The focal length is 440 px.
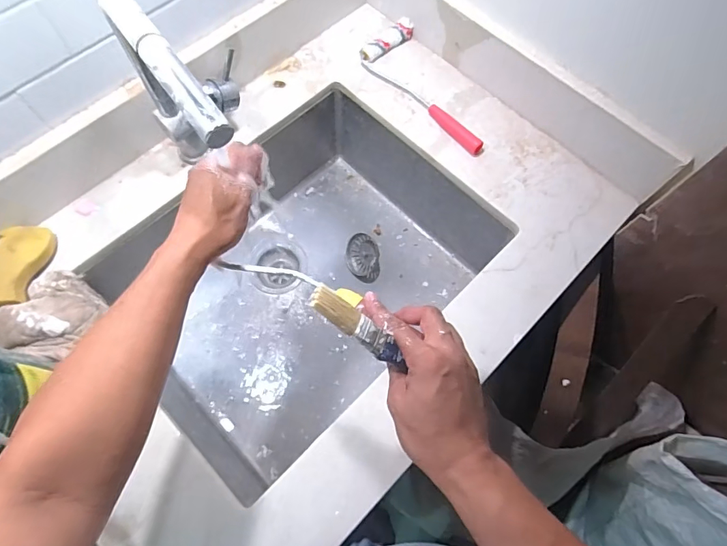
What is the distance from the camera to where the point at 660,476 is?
742 mm

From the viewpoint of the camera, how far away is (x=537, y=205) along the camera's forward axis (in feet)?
2.24

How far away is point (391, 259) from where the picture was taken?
2.887ft

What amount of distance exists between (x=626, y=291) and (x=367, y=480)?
517mm

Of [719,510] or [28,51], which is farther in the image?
[719,510]

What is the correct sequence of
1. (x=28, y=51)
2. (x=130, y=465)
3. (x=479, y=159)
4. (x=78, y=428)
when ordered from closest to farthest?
1. (x=78, y=428)
2. (x=130, y=465)
3. (x=28, y=51)
4. (x=479, y=159)

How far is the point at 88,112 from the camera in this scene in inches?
23.35

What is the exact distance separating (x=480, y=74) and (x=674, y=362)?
1.932 feet

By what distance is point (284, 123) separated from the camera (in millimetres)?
743

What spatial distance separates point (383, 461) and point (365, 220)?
1.671 feet

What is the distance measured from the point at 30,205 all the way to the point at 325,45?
54.7 cm

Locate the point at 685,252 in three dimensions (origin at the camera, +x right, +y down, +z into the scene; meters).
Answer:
(0.450, -0.028, 0.610)

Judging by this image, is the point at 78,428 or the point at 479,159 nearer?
the point at 78,428

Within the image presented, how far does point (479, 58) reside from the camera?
0.74 meters

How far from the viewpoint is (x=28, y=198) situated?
62.0 centimetres

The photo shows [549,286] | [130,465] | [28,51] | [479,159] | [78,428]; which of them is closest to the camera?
[78,428]

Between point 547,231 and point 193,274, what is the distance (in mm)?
516

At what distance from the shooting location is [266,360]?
80.4cm

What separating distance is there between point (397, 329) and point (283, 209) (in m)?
0.59

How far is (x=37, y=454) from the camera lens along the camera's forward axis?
30.1 centimetres

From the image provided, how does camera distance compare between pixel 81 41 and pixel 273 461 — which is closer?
pixel 81 41

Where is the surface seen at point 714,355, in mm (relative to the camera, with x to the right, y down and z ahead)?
(554, 131, 691)

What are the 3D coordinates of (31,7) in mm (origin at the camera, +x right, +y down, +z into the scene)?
(-361, -288, 469)
